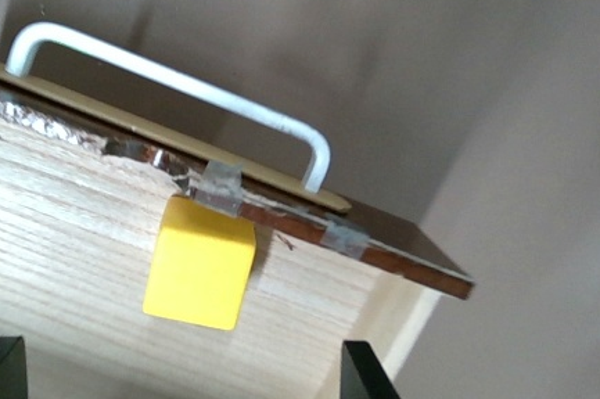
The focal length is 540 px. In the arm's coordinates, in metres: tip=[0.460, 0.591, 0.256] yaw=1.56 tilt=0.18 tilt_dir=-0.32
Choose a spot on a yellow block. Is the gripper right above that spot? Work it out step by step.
Yellow block: at (203, 256)
Going straight down, the gripper lands at: (224, 138)
Error right in the image ≈ -0.004 m
Error up in the image ≈ -0.018 m
Image right, in the arm's axes = (cos(yaw), sin(yaw)) = (cos(1.56), sin(1.56)) = (0.011, 1.000)
Image up, in the arm's axes = (-sin(yaw), cos(yaw)) = (-1.000, 0.011)
Move = error right · image right + error up · image up = -0.004 · (0.011, 1.000) + (-0.018) · (-1.000, 0.011) = (0.018, -0.004) m
Target = tip + move = (0.460, 0.591) + (0.018, -0.004) = (0.478, 0.587) m
Length of the move = √(0.018² + (-0.004)²) = 0.018 m
Lined up (within 0.02 m)? 0.018 < 0.02, so yes
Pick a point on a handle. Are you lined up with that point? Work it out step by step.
Handle: at (33, 35)
Going straight down, the gripper lands at: (224, 138)
Error right in the image ≈ -0.084 m
Error up in the image ≈ 0.088 m
Image right, in the arm's axes = (cos(yaw), sin(yaw)) = (cos(1.56), sin(1.56)) = (0.011, 1.000)
Image up, in the arm's axes = (-sin(yaw), cos(yaw)) = (-1.000, 0.011)
Move = error right · image right + error up · image up = -0.084 · (0.011, 1.000) + 0.088 · (-1.000, 0.011) = (-0.089, -0.083) m
Target = tip + move = (0.460, 0.591) + (-0.089, -0.083) = (0.371, 0.508) m
Length of the move = √((-0.089)² + (-0.083)²) = 0.122 m
Lined up (within 0.02 m)? 0.122 ≥ 0.02, so no
